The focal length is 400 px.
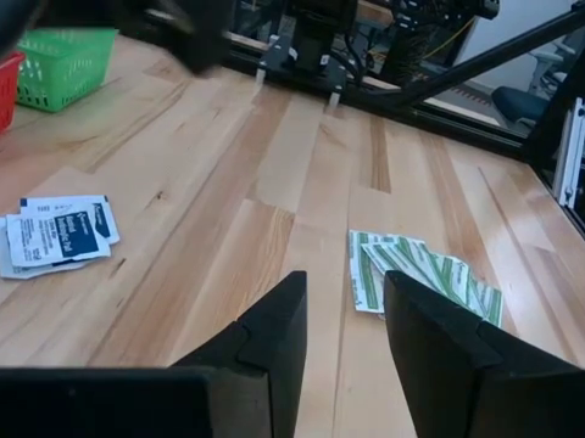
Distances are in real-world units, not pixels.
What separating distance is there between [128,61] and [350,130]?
284mm

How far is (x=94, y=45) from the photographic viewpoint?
369 mm

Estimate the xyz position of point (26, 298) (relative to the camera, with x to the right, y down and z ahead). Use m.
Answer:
(-0.135, 0.041, 0.206)

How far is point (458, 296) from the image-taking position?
28.3 cm

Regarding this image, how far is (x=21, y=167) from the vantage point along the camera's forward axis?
0.286 metres

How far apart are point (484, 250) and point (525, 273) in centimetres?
4.0

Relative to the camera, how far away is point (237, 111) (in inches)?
17.78

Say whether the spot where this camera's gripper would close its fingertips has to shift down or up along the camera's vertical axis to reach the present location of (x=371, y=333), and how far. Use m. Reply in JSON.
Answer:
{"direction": "down", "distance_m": 0.051}

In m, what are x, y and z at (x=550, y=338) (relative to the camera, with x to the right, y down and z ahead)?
(0.189, 0.088, 0.277)

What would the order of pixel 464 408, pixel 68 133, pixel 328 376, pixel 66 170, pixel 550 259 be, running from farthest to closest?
pixel 550 259, pixel 68 133, pixel 66 170, pixel 328 376, pixel 464 408

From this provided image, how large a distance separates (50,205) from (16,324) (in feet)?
0.302

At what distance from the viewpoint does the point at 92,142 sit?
0.331 meters

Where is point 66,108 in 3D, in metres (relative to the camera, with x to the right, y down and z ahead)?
(-0.203, -0.099, 0.364)

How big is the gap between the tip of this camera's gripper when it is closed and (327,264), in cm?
17.5

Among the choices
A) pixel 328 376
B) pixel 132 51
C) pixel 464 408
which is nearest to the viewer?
pixel 464 408

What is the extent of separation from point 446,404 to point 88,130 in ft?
1.177

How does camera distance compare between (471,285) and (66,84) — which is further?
(66,84)

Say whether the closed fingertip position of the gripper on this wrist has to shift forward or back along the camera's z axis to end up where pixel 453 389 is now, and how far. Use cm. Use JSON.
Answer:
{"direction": "back", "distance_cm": 4.4}

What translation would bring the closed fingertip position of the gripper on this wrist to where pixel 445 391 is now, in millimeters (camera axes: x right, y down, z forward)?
(12, 11, -40)

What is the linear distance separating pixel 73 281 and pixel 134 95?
0.859 feet

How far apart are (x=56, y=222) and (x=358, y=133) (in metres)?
0.352

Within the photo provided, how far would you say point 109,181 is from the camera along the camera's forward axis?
297 millimetres

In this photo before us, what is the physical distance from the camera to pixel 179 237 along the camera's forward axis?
268 millimetres

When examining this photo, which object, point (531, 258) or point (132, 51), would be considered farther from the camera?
point (132, 51)

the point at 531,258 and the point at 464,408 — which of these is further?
the point at 531,258

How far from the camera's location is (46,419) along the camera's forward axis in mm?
37

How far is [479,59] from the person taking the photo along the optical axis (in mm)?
508
